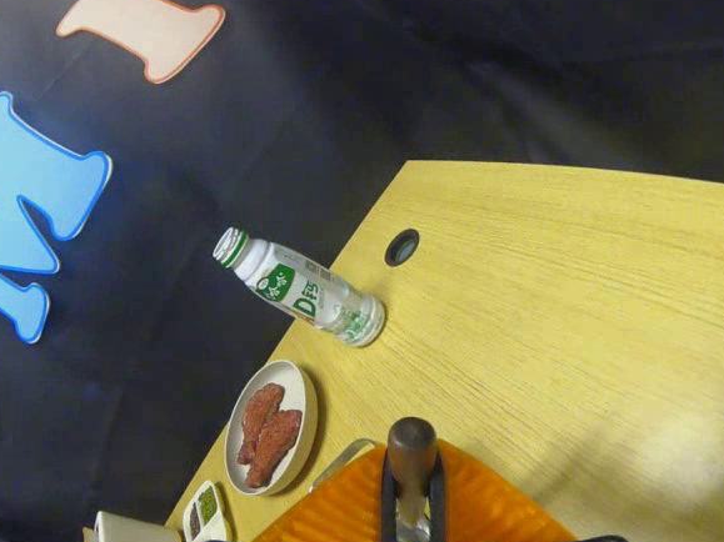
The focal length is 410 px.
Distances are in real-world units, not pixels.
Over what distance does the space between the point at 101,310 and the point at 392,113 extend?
580mm

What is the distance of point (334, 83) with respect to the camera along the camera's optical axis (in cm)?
59.3

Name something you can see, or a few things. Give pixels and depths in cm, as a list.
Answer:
- smaller dish (205, 512): 45.8 cm
- spoon (410, 478): 10.6 cm
- orange plate (477, 508): 9.0 cm
- bottle (300, 286): 36.7 cm

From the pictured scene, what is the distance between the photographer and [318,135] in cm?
60.3

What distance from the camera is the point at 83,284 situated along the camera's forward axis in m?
0.509

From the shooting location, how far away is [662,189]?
0.780 feet

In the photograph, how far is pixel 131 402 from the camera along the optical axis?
55.6cm

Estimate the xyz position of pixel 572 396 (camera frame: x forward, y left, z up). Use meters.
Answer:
(0.215, -0.126, -0.088)

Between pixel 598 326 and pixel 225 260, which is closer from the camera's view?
pixel 598 326

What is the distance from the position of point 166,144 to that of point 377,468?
577mm

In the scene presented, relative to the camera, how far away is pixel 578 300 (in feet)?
0.836

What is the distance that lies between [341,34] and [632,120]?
0.476 m

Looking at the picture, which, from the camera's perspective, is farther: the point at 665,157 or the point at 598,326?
the point at 665,157

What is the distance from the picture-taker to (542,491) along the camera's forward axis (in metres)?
0.189

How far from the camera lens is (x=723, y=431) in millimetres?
125

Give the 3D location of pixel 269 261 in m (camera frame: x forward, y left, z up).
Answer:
(0.357, 0.082, 0.010)

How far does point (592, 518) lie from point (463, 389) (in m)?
0.153

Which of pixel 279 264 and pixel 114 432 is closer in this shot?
pixel 279 264
